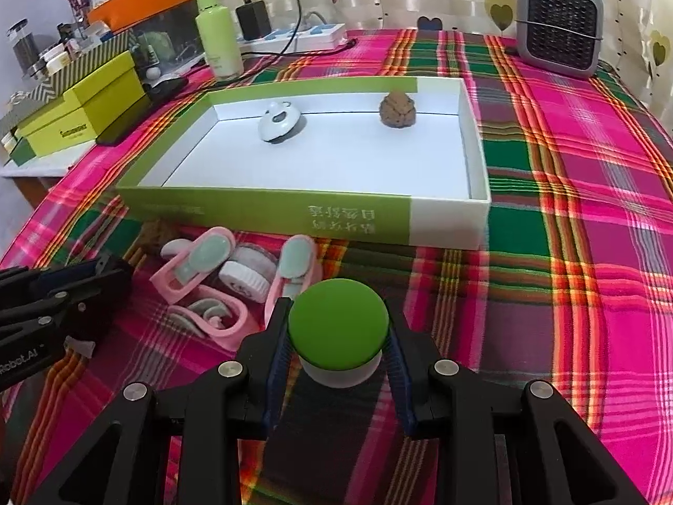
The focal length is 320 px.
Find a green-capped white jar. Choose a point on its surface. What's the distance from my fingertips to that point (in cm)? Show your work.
Where the fingertips would meet: at (336, 315), depth ≈ 12.9 cm
Green-capped white jar: at (338, 331), depth ≈ 9.9 cm
Forward = object depth − fingertip depth = 9.9 − 12.9 = -3.0 cm
Right of the fingertips ≈ 0.0 cm
Down from the fingertips ≈ -0.3 cm
Distance = √(forward² + right² + down²) = √((-3.0)² + 0.0² + (-0.3)²) = 3.0 cm
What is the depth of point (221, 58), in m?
0.383
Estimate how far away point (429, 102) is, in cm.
24.6
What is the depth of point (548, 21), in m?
0.263
